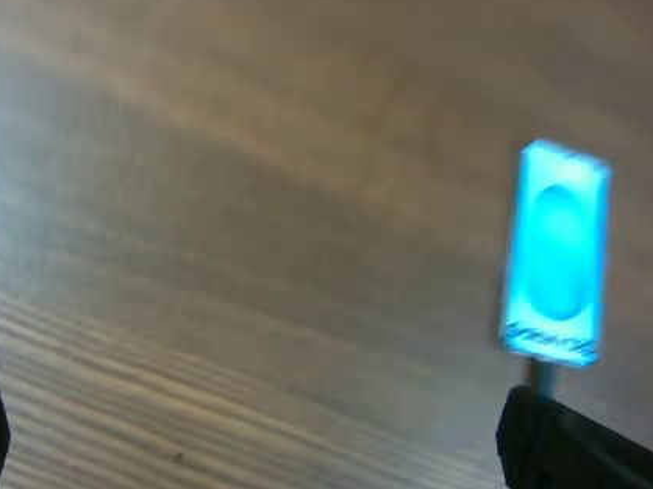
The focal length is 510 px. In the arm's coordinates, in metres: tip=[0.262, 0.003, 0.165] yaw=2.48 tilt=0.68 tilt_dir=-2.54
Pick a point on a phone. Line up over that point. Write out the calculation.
Phone: pixel (558, 255)
Where the gripper would land: (170, 361)
Error right in the image ≈ 0.256 m
Error up in the image ≈ 0.069 m
Image right, in the arm's axes = (cos(yaw), sin(yaw)) = (cos(2.48), sin(2.48)) = (-0.789, 0.614)
Image up, in the arm's axes = (-sin(yaw), cos(yaw)) = (-0.614, -0.789)
Move = error right * image right + error up * image up = 0.256 * (-0.789, 0.614) + 0.069 * (-0.614, -0.789) = (-0.244, 0.103) m
Goal = tip + move = (0.262, 0.003) + (-0.244, 0.103) = (0.018, 0.106) m
Distance to move = sqrt((-0.244)^2 + 0.103^2) = 0.265 m
Lined up already (within 0.02 m)? 0.265 >= 0.02, so no
